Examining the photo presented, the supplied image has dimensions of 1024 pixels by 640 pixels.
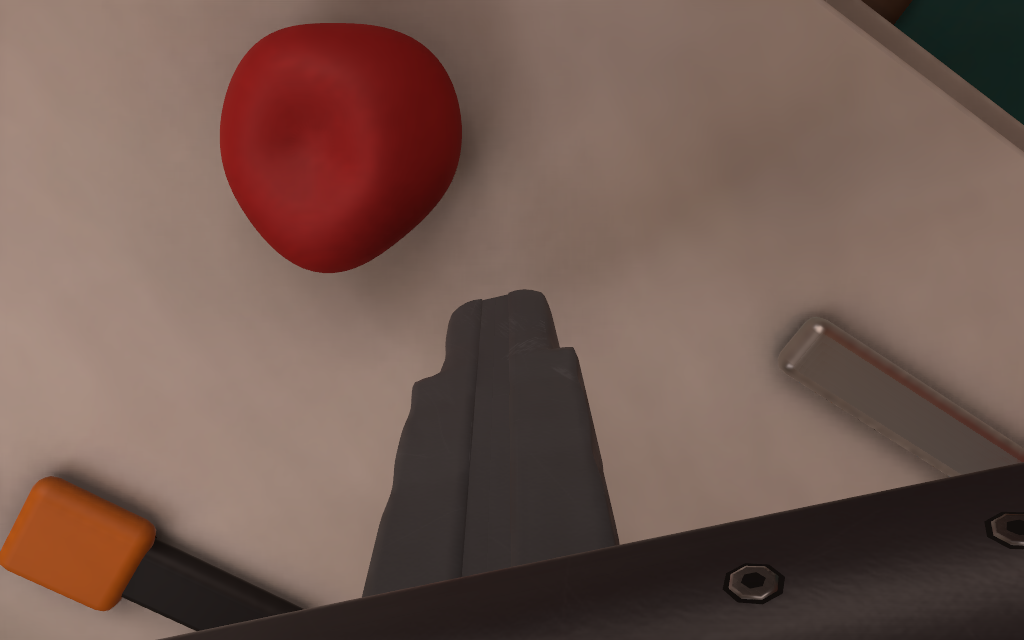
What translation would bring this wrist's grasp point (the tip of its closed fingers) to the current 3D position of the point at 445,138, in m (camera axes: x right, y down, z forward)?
(-0.013, -0.044, -0.011)

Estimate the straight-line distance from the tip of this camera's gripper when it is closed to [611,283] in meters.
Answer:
0.045

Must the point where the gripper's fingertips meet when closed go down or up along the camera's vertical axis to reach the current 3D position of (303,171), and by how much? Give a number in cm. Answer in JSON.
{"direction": "up", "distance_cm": 3.5}

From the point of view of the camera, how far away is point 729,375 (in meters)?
0.228

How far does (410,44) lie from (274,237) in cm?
4.8

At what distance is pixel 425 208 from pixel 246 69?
0.045 m

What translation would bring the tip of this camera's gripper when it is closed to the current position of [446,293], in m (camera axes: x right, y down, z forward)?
(-0.017, -0.013, 0.033)

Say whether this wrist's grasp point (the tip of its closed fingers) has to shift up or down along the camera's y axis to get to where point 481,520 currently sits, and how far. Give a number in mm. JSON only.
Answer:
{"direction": "down", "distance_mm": 19}

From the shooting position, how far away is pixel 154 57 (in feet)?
0.643

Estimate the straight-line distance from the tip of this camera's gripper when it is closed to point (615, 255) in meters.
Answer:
0.046

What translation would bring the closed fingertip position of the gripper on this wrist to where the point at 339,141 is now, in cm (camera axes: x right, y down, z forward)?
(-3.3, -4.1, -2.2)

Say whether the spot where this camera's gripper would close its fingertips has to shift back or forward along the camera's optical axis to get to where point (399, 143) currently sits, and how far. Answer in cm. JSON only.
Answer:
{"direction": "back", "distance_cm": 2.2}

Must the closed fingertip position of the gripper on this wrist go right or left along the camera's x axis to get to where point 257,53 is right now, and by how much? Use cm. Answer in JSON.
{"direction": "left", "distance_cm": 4.8}

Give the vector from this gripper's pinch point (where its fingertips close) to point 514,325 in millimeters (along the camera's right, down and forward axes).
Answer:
(1, -4, -25)

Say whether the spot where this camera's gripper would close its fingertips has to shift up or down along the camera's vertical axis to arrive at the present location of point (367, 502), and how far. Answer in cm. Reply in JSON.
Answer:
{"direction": "down", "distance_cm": 4.8}

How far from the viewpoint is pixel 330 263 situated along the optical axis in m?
0.173

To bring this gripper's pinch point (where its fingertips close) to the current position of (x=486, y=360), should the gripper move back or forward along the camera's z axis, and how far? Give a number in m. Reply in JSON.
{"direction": "back", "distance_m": 0.036}

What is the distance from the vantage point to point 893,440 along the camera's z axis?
0.230 metres

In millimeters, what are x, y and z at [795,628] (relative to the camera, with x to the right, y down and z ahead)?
(21, 23, 61)

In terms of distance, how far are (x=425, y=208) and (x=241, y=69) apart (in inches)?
1.80
